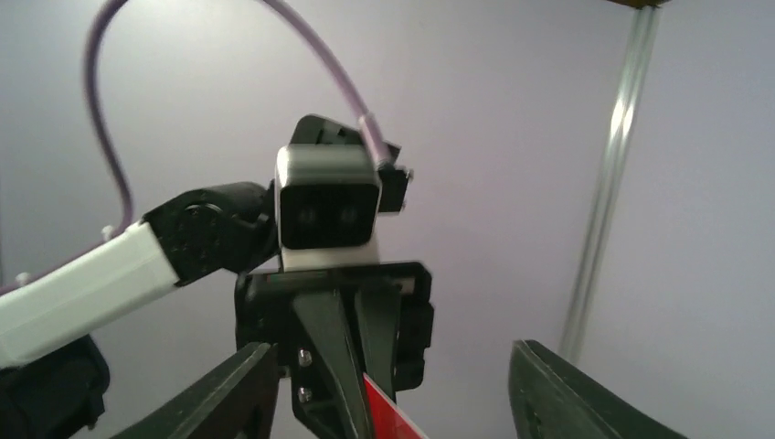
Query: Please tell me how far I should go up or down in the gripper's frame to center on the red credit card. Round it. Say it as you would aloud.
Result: Down two inches.
